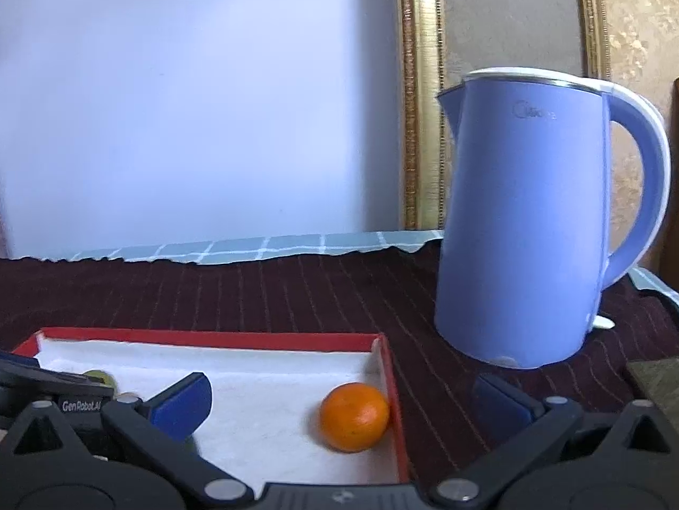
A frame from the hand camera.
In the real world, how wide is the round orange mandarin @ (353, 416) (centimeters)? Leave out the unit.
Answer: 4.3
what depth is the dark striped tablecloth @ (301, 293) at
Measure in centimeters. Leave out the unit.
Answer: 42.5
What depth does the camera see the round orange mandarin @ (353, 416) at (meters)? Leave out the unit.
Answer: 0.211
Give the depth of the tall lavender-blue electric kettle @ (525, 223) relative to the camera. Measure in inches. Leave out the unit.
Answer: 10.3
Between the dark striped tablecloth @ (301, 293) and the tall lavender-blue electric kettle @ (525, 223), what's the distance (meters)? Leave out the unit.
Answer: 0.246
